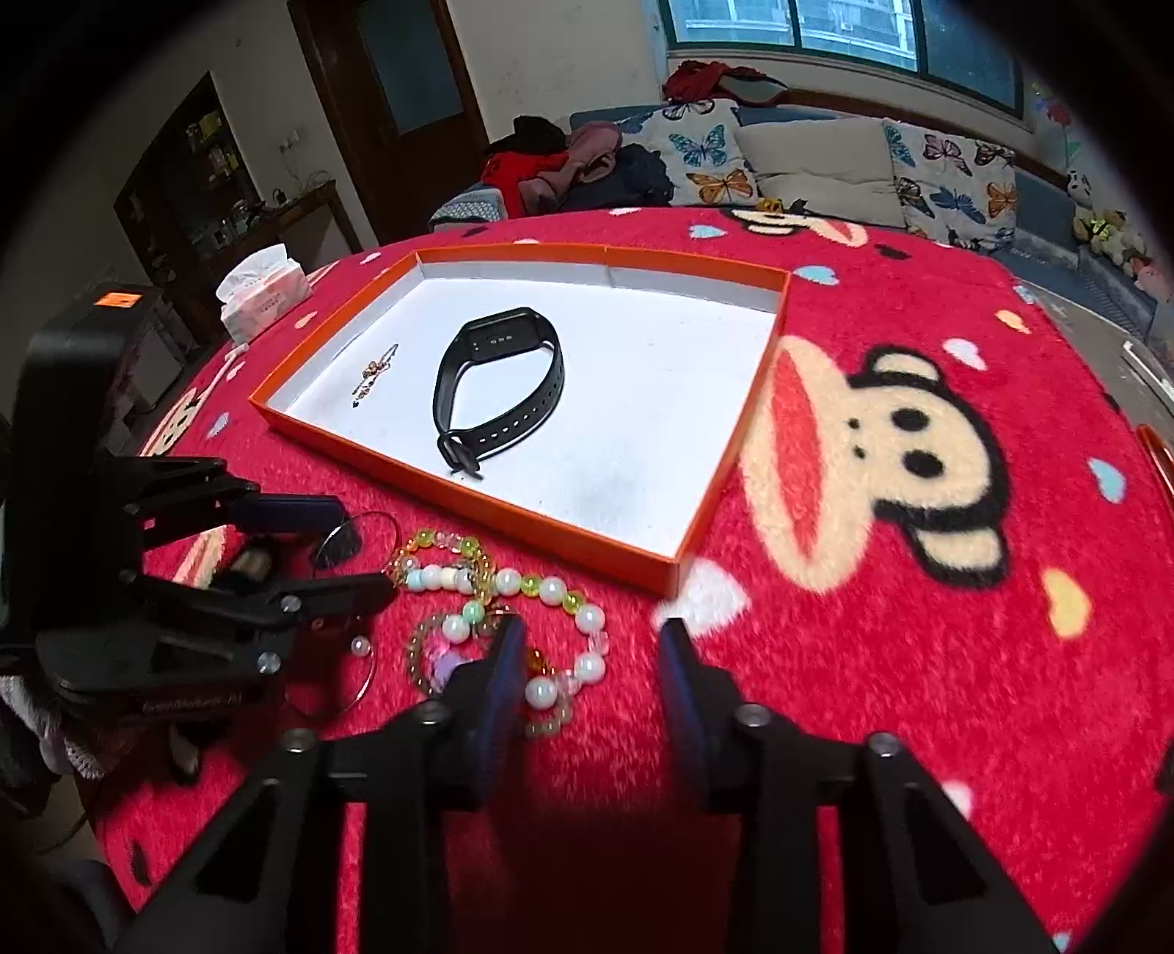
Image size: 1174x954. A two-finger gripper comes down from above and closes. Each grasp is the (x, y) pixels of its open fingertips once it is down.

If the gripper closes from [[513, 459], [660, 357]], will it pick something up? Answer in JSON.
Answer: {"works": false, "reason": "misses"}

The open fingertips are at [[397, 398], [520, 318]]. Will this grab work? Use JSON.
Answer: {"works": false, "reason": "slips"}

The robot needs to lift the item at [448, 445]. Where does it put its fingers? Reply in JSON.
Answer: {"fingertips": [[426, 412], [588, 375]]}

